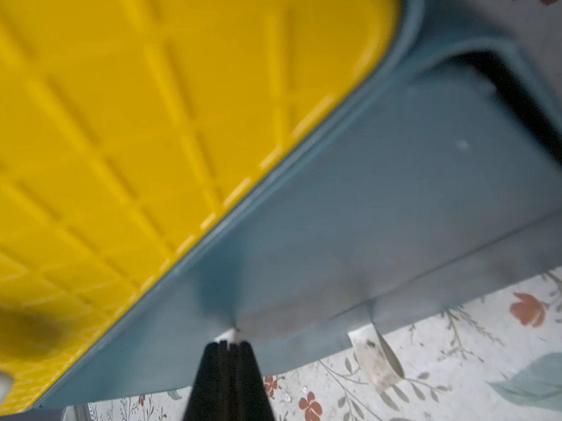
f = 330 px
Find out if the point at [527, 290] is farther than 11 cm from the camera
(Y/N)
Y
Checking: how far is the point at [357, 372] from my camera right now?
Roughly 20.0 cm
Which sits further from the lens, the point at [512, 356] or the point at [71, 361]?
The point at [512, 356]
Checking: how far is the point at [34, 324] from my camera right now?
Roughly 6.2 cm
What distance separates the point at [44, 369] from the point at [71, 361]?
Roughly 0.8 cm
